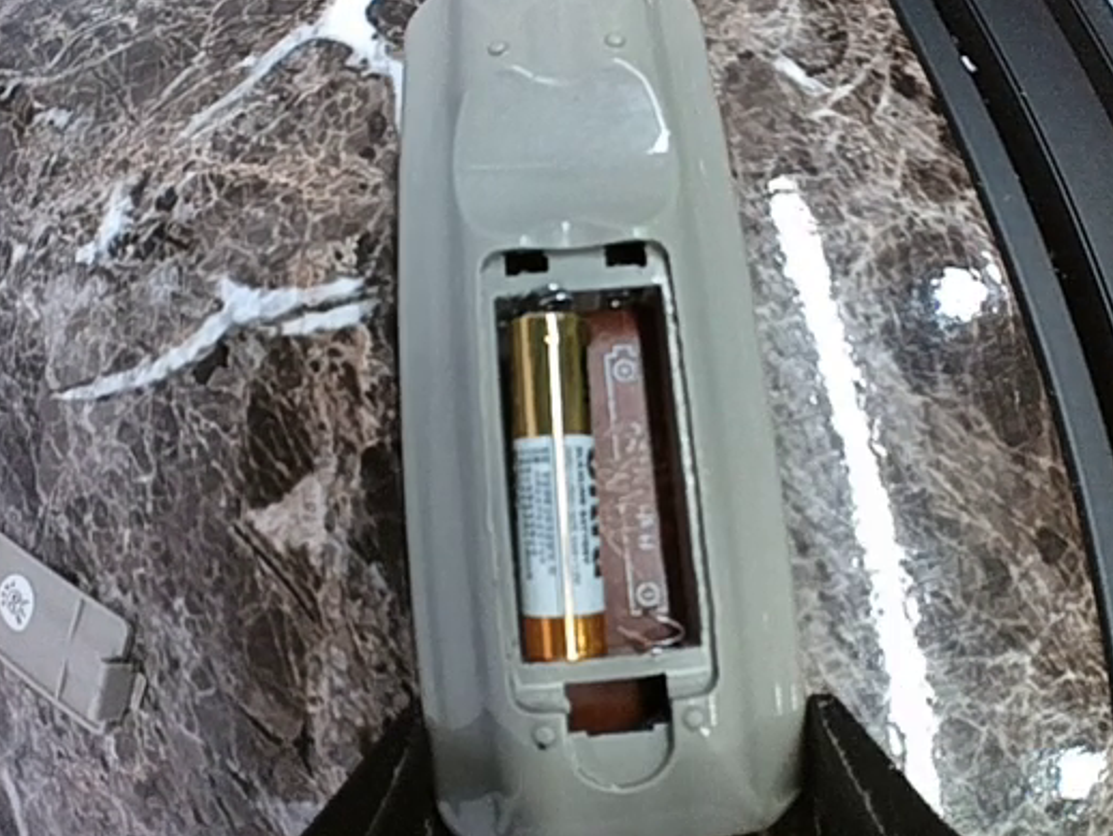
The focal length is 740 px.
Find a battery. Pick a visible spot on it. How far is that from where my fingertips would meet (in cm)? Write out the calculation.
Where the fingertips would meet: at (625, 736), depth ~ 9.2 cm
Battery: at (551, 407), depth ~ 8.9 cm
Forward = object depth - fingertip depth = 8.9 - 9.2 = -0.3 cm
Right of the fingertips ~ -0.9 cm
Down from the fingertips ~ -4.7 cm
Straight-line distance = sqrt(forward**2 + right**2 + down**2) = sqrt((-0.3)**2 + (-0.9)**2 + (-4.7)**2) = 4.8 cm
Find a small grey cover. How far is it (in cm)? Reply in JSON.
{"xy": [54, 635], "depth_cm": 10.3}
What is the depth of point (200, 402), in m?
0.117
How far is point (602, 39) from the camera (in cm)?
10.4
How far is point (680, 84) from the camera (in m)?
0.103
